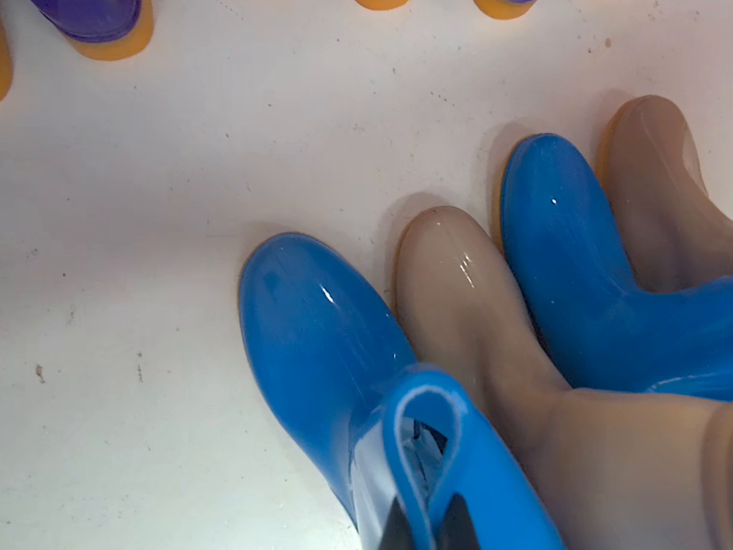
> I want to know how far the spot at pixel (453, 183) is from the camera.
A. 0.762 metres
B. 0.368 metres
B
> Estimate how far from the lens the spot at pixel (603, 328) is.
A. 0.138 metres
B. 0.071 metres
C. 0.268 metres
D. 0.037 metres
C
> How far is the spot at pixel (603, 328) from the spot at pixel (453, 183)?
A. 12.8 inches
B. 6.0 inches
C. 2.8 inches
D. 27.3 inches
B
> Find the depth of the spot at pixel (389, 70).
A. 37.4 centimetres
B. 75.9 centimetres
A
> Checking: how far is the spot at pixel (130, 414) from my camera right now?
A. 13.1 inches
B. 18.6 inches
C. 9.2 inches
A
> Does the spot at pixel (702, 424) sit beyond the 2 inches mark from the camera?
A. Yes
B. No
A
